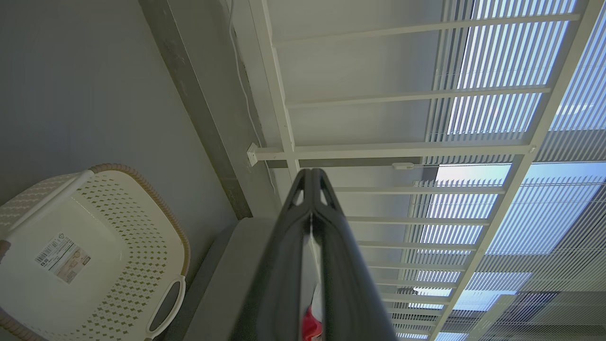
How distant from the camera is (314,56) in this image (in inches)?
35.05

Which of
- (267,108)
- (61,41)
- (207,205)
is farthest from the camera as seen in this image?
(267,108)

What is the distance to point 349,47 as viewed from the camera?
85.4 cm

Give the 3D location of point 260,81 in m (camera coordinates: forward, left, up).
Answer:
(0.971, 0.179, 0.343)

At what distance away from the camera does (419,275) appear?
1.440m

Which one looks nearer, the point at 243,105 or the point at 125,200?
the point at 125,200

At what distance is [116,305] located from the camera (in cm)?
41.1

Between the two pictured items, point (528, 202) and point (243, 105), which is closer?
point (243, 105)

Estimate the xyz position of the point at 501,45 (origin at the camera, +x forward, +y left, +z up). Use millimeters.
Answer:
(680, -606, 361)

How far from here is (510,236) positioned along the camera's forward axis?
47.17 inches

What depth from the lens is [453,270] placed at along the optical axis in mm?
1298

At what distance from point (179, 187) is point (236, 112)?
1.074ft

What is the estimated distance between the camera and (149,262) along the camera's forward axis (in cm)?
46.7

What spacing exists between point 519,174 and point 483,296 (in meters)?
1.263

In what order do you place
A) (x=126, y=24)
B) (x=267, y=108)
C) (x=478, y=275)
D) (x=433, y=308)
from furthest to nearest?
(x=433, y=308) > (x=478, y=275) > (x=267, y=108) > (x=126, y=24)

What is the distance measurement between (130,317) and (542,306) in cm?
246.2

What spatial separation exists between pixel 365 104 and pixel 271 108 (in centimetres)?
40.5

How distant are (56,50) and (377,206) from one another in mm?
1229

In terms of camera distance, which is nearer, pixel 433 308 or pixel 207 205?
pixel 207 205

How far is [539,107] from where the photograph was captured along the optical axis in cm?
70.3

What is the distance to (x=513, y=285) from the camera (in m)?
1.445

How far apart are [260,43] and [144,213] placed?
53.1cm

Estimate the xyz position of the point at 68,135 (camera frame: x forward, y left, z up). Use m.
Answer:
(0.384, 0.410, 0.049)
